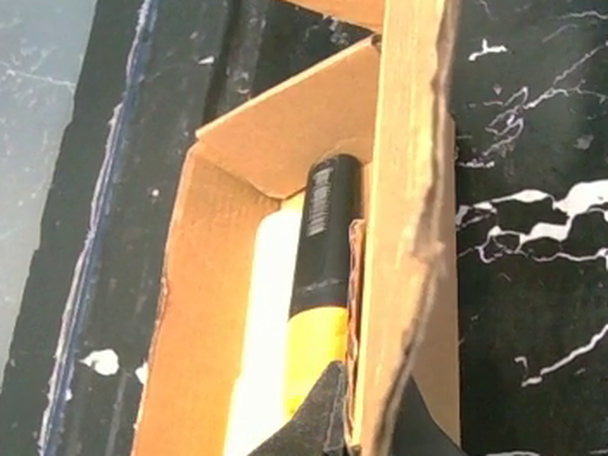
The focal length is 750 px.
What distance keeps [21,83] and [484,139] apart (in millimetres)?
378

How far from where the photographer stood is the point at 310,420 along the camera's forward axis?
0.106 m

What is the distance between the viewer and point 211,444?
278mm

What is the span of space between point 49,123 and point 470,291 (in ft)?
1.102

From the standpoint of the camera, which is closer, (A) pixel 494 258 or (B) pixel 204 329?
(A) pixel 494 258

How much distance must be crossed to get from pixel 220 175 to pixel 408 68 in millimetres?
208

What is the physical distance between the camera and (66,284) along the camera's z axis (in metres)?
0.428

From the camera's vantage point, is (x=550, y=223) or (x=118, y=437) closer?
(x=550, y=223)

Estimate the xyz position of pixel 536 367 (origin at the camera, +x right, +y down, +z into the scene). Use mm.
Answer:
(76, 45, 236)

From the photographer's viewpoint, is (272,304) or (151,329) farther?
(151,329)

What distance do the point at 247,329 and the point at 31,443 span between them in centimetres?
17.1

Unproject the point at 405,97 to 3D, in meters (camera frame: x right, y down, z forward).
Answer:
(0.015, -0.019, 0.112)

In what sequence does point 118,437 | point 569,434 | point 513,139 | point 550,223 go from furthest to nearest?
point 118,437
point 513,139
point 550,223
point 569,434

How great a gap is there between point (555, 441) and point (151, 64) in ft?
1.069

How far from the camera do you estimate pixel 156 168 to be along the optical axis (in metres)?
0.418

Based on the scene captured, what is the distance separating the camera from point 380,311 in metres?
0.097

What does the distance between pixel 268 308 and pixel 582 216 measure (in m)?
0.125

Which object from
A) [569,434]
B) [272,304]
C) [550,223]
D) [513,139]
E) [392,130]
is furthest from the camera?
[272,304]

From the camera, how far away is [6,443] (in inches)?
16.33

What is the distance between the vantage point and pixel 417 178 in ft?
0.341

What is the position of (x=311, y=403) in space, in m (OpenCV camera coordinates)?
(0.001, 0.027, 0.115)

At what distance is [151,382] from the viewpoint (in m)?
0.273

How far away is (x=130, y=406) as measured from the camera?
14.43 inches
